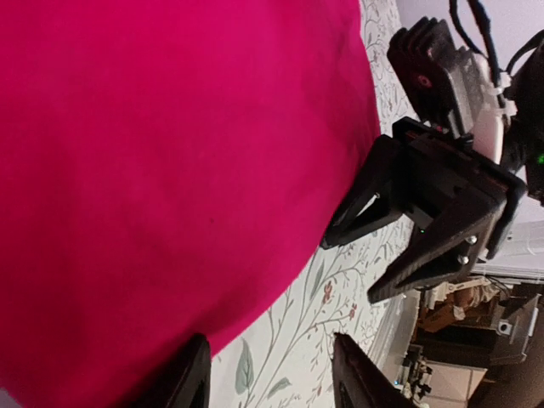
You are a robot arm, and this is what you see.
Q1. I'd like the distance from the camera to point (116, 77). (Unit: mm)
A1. 66

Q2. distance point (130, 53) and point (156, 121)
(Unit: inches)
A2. 0.9

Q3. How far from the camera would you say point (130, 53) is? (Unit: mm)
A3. 68

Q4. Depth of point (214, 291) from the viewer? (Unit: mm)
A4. 98

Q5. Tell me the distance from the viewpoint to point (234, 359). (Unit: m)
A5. 0.114

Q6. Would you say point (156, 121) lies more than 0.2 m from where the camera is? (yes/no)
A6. no

